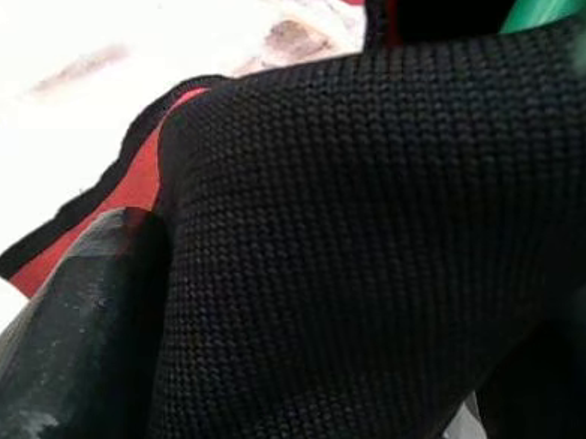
Operator: How far away from the viewer does pixel (32, 93) sit (centimeters)? A rough figure will do. Answer in JSON.
Robot: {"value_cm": 89}
Operator: What distance is there between pixel (158, 411) and pixel (511, 339) (centimeters)? A rough figure will do. Answer in JSON.
Robot: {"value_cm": 4}
Operator: Work out how much farther pixel (134, 32) lies from the camera than pixel (9, 177) does. Answer in centimeters. A rough figure will do. Answer in JSON.
Robot: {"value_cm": 17}
